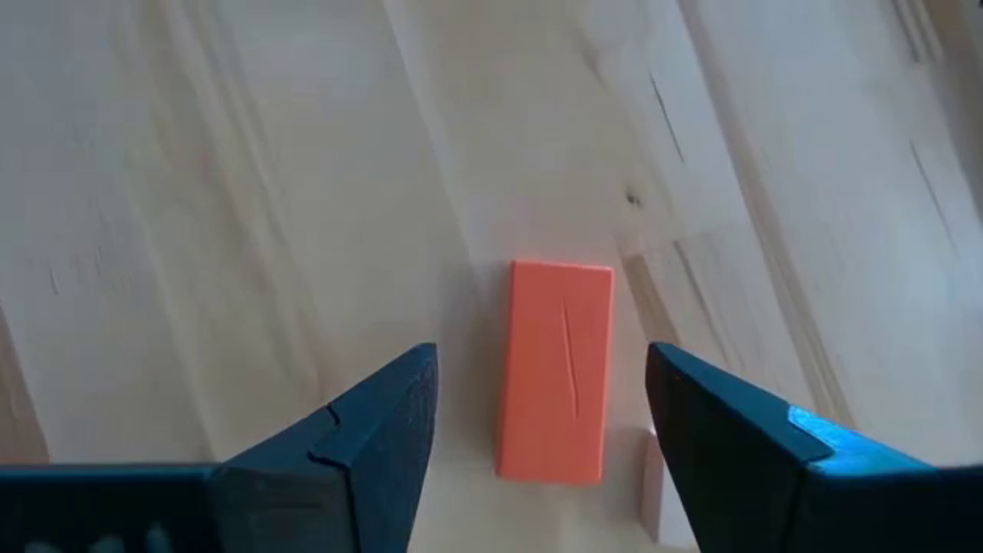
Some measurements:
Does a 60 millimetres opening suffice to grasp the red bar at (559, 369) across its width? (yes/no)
yes
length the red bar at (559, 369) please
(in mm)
roughly 60 millimetres
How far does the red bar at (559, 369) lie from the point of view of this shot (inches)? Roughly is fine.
roughly 5 inches
